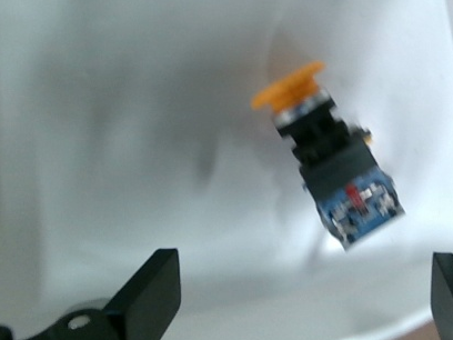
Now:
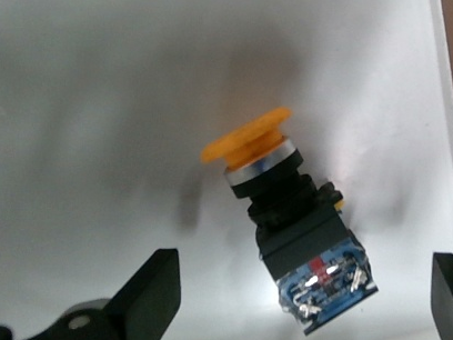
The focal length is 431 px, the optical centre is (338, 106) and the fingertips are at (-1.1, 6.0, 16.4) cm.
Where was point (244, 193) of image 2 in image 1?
[288, 134]
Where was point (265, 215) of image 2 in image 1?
[306, 151]
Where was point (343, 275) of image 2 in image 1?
[374, 199]
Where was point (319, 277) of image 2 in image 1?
[354, 201]
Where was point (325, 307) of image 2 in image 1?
[361, 228]
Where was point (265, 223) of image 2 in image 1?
[307, 157]
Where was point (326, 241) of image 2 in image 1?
[359, 171]
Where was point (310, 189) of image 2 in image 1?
[343, 128]
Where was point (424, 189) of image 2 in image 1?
[442, 132]
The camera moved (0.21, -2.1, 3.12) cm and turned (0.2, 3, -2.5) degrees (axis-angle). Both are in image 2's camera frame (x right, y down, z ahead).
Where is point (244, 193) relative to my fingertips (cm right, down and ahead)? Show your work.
Same point in image 1: (288, 134)
Lens distortion: small
With the camera's turn undone = (288, 134) rotated by (-0.2, -3, 2.5) degrees = (264, 133)
Disparity in y = 133 - 193 = -60 px
Pixels from centre = 133 - 106 = 27 px
Depth = (focal length × move down - pixels from centre × move ahead) / disparity = (431 × (-2.1) - 27 × 3.12) / (-60) = (-905.1 - 84.24) / (-60) = -989.34 / (-60) = 16.5 cm
Right of the camera = (x - centre x) × depth / focal length = (244 - 338) × 16.5 / 431 = -3.6 cm
Down from the camera = (y - centre y) × depth / focal length = (193 - 106) × 16.5 / 431 = 3.3 cm
Offset = (right, down, depth) - fingertips = (-3.6, 3.3, 16.5) - (-1.1, 6.0, 16.4) = (-2.5, -2.7, 0.1) cm
Between the fingers? no
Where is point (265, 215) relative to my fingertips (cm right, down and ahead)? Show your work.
Same point in image 1: (306, 151)
Lens distortion: small
With the camera's turn undone = (306, 151) rotated by (-0.2, -3, 2.5) degrees = (281, 151)
Disparity in y = 151 - 215 = -64 px
Pixels from centre = 151 - 106 = 45 px
Depth = (focal length × move down - pixels from centre × move ahead) / disparity = (431 × (-2.1) - 45 × 3.12) / (-64) = (-905.1 - 140.4) / (-64) = -1045.5 / (-64) = 16.3 cm
Right of the camera = (x - centre x) × depth / focal length = (265 - 338) × 16.3 / 431 = -2.8 cm
Down from the camera = (y - centre y) × depth / focal length = (215 - 106) × 16.3 / 431 = 4.1 cm
Offset = (right, down, depth) - fingertips = (-2.8, 4.1, 16.3) - (-1.1, 6.0, 16.4) = (-1.7, -1.9, -0.1) cm
Between the fingers? no
